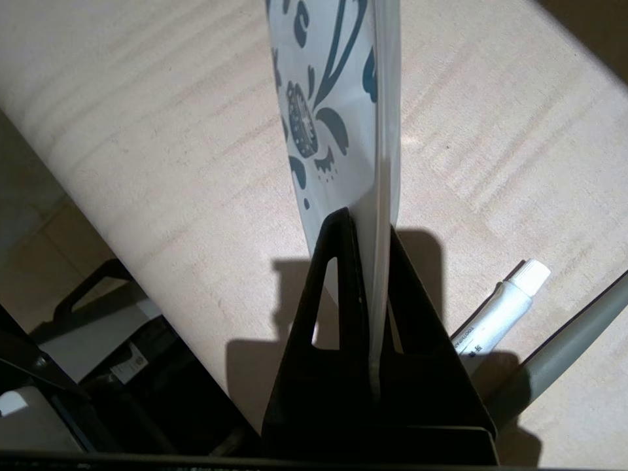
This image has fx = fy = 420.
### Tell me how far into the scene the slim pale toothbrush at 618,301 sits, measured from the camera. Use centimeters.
15 cm.

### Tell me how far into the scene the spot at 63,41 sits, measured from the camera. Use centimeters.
19 cm.

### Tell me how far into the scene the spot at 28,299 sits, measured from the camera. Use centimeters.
102 cm.

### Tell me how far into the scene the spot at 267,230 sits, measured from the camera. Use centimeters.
17 cm.

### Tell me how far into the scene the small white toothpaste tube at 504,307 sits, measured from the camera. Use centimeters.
15 cm.

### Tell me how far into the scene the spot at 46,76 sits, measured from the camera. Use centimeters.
19 cm.

